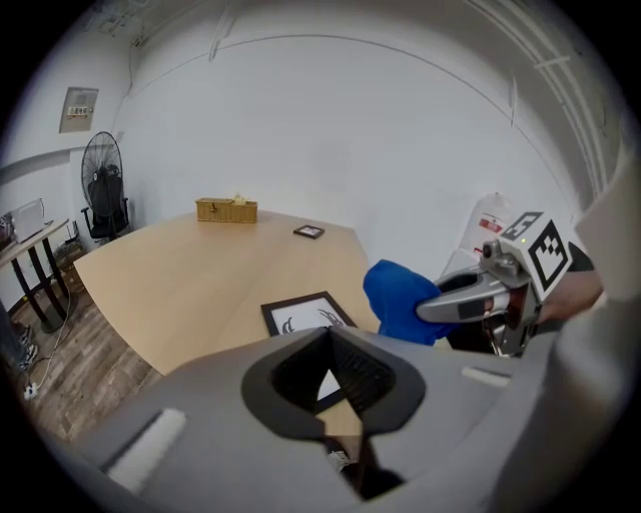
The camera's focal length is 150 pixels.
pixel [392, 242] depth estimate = 1014 mm
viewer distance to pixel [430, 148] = 735 mm
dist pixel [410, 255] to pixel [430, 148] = 762 mm
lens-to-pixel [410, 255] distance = 1033 mm
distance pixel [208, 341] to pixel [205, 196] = 1343 mm
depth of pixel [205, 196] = 1050 mm
